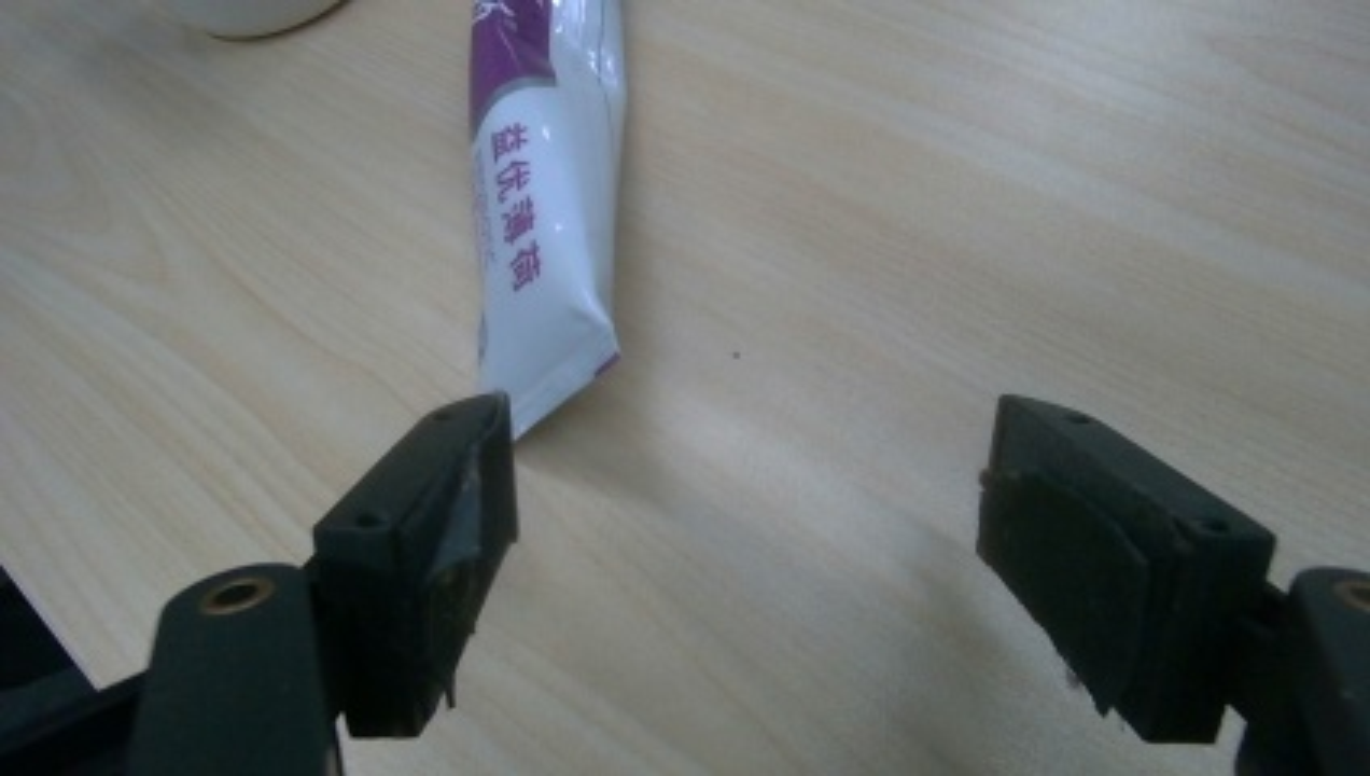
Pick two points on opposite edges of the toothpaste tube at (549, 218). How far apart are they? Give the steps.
Real size ≈ 2.8 cm
Opposite edges: (476, 218), (612, 218)
Size in the image = 612 − 476 = 136 px
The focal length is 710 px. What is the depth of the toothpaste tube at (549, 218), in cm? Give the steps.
Depth = focal length × real size ÷ size in the image = 710 × 2.8 ÷ 136 = 14.6 cm
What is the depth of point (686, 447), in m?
0.139
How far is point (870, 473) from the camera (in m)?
0.132
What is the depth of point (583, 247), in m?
0.126
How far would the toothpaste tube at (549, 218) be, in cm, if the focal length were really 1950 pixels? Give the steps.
Depth = focal length × real size ÷ size in the image = 1950 × 2.8 ÷ 136 = 40.1 cm
